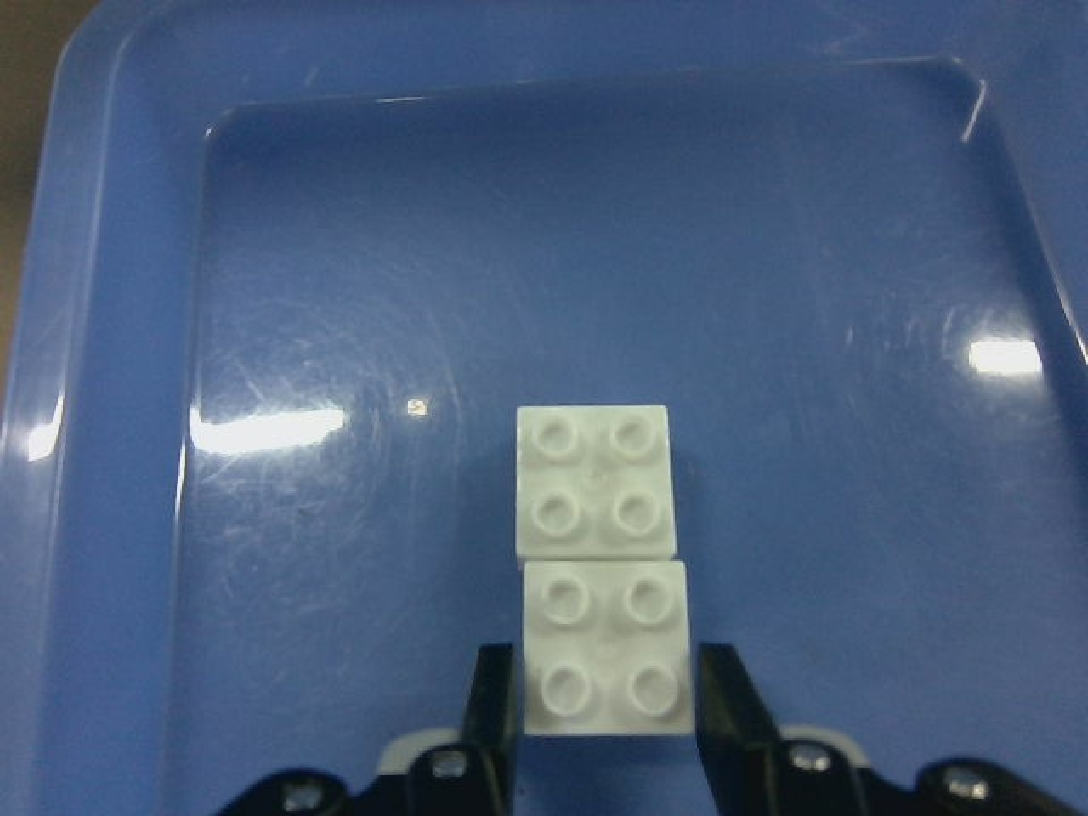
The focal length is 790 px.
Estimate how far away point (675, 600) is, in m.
0.155
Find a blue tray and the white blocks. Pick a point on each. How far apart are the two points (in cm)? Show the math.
Blue tray: pixel (342, 682), depth ≈ 16.8 cm
White blocks: pixel (595, 512), depth ≈ 16.2 cm
Difference across the image ≈ 6.6 cm
Depth difference = 16.8 - 16.2 = 0.6 cm
Total distance = √(difference across the image² + depth difference²) = √(6.6² + 0.6²) = 6.6 cm
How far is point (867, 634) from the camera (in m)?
0.171
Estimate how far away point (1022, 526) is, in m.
0.179
